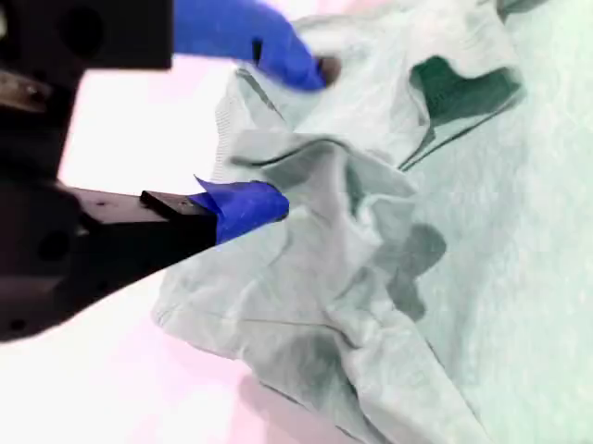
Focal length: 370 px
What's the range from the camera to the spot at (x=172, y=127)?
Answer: 6.6 inches
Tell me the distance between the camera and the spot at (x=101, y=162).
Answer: 8.0 inches
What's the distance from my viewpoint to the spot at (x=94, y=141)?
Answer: 8.3 inches
